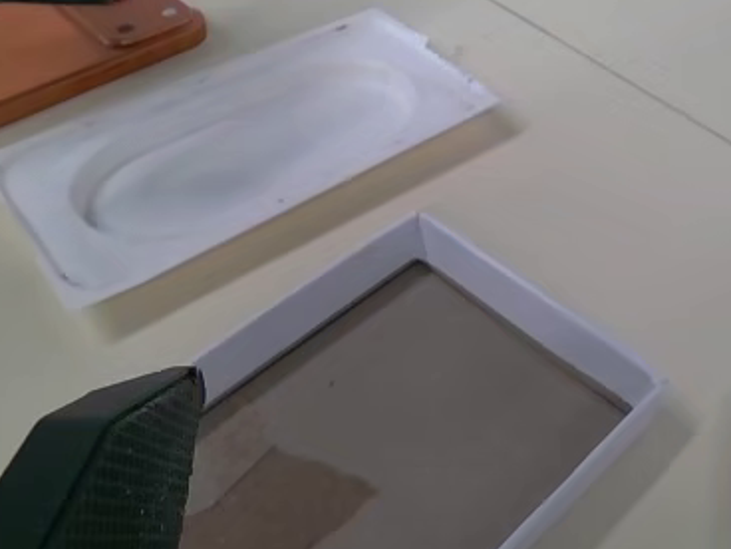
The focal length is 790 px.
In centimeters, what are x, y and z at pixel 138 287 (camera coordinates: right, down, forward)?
(-7.1, 0.4, 25.0)

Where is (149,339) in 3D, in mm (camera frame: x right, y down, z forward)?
(-65, 20, 240)

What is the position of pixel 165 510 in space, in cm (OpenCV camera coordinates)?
(-2.2, 2.6, 8.5)

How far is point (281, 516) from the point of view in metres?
0.20

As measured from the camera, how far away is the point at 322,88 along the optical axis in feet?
1.08

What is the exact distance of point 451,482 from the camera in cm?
19.8

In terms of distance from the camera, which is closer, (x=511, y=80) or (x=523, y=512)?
(x=523, y=512)

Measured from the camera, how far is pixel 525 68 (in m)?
0.33

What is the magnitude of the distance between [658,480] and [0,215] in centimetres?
23.6

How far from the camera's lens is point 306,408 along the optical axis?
0.715ft

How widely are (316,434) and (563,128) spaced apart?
16.1 centimetres

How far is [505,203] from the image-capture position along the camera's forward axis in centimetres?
27.3

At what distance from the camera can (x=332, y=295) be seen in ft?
0.79

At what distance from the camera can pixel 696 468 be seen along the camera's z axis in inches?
7.70

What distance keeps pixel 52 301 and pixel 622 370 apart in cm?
17.7

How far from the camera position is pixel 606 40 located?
1.129 feet

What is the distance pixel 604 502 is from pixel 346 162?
156 mm

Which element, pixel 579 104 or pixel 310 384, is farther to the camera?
pixel 579 104

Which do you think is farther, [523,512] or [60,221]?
[60,221]

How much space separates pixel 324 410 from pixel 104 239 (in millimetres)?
106

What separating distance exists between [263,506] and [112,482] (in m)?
0.13
